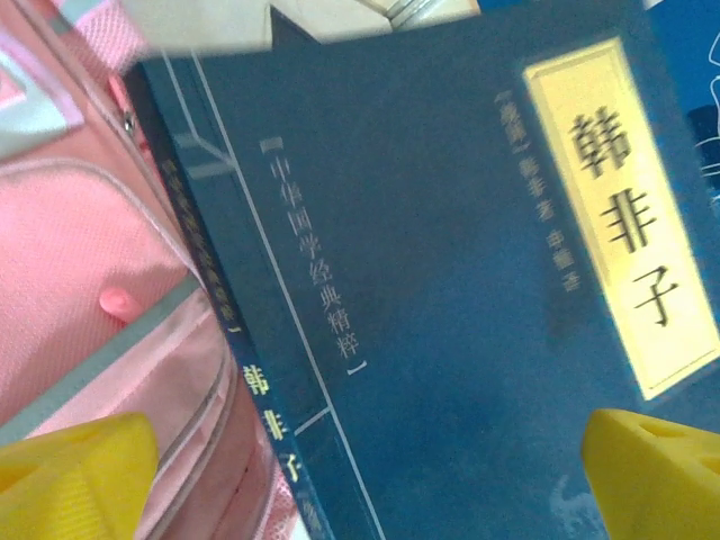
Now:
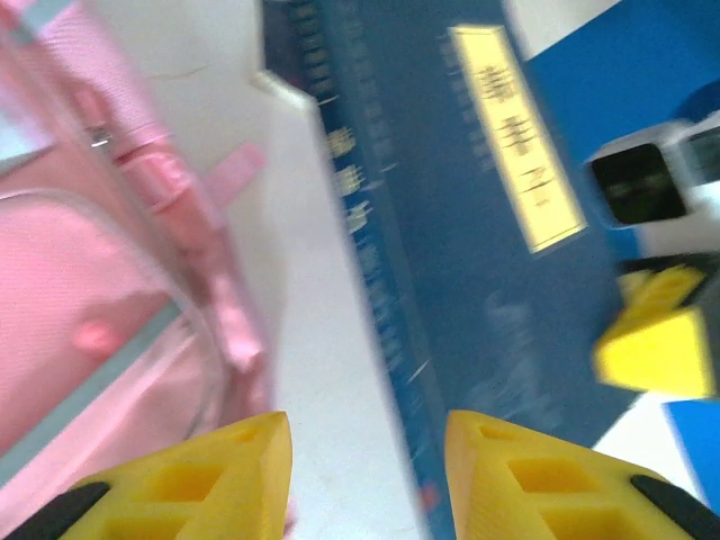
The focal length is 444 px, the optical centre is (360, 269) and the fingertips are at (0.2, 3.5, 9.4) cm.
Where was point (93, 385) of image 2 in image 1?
[114, 347]
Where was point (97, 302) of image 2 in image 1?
[122, 269]
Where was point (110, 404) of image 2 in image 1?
[130, 367]
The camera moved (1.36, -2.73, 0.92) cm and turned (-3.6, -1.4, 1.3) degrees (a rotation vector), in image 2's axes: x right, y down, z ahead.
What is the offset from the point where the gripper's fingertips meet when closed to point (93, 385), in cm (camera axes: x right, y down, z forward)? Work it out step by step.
Same point in image 1: (114, 347)
Lens distortion: small
Corrected for the turn = (114, 347) rotated by (3.6, 1.4, -1.3) degrees = (132, 323)
Disparity in y = 323 - 385 = -62 px
Pixels from centre = 323 - 269 = 54 px
Depth = (focal length * move down - pixels from centre * move ahead) / disparity = (444 * (-2.73) - 54 * 0.92) / (-62) = (-1212.12 - 49.68) / (-62) = -1261.8 / (-62) = 20.4 cm
Right of the camera ~ -12.5 cm
Down from the camera ~ 5.4 cm
From the fingertips = (right, down, depth) - fingertips = (-12.5, 5.4, 20.4) - (0.2, 3.5, 9.4) = (-12.7, 1.9, 11.0) cm
Between the fingers? no
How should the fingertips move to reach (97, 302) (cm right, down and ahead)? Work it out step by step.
Same point in image 1: (122, 269)
Lens distortion: small
Corrected for the turn = (122, 269) rotated by (3.6, 1.4, -1.3) degrees = (135, 246)
Disparity in y = 246 - 302 = -56 px
Pixels from centre = 246 - 269 = -23 px
Depth = (focal length * move down - pixels from centre * move ahead) / disparity = (444 * (-2.73) - (-23) * 0.92) / (-56) = (-1212.12 - (-21.16)) / (-56) = -1190.96 / (-56) = 21.3 cm
Right of the camera = (x - centre x) * depth / focal length = (97 - 360) * 21.3 / 444 = -12.6 cm
Down from the camera = (y - centre y) * depth / focal length = (302 - 269) * 21.3 / 444 = 1.6 cm
From the fingertips = (right, down, depth) - fingertips = (-12.6, 1.6, 21.3) - (0.2, 3.5, 9.4) = (-12.8, -1.9, 11.9) cm
Between the fingers? no
